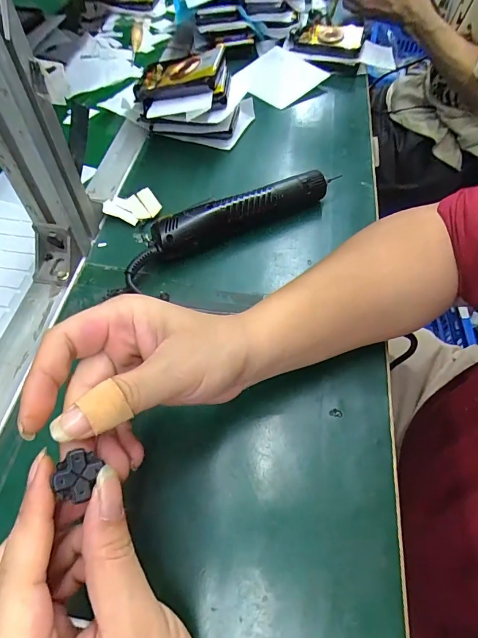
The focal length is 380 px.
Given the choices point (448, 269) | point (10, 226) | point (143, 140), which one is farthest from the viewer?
point (143, 140)

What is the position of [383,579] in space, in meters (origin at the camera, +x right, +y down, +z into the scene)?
(0.093, 0.168, 0.245)

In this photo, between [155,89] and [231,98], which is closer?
[155,89]

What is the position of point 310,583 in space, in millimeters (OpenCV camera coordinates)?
(46, 169, 242)

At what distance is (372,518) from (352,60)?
64.0 centimetres

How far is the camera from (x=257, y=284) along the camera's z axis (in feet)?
1.215

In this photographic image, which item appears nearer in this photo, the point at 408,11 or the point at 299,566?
the point at 299,566

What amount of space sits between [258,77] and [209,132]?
9.17 inches

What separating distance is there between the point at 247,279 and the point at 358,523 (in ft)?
0.738

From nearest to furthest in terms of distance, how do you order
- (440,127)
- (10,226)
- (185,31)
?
1. (10,226)
2. (185,31)
3. (440,127)

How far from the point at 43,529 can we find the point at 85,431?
0.041 meters

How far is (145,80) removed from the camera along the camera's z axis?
47.5cm

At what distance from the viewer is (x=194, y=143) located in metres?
0.491

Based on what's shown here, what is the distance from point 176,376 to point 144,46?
0.706 m

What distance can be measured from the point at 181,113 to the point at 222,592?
0.451 m

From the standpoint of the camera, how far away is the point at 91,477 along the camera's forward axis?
6.89 inches

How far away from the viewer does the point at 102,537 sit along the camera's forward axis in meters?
0.167

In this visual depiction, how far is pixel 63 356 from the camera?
191 mm

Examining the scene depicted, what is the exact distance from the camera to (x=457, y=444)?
11.69 inches

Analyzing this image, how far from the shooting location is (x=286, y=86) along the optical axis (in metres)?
0.667

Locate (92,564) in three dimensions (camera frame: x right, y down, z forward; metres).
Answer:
(-0.063, 0.105, 0.162)

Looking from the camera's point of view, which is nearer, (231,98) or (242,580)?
(242,580)

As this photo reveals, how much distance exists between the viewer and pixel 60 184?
1.062 feet
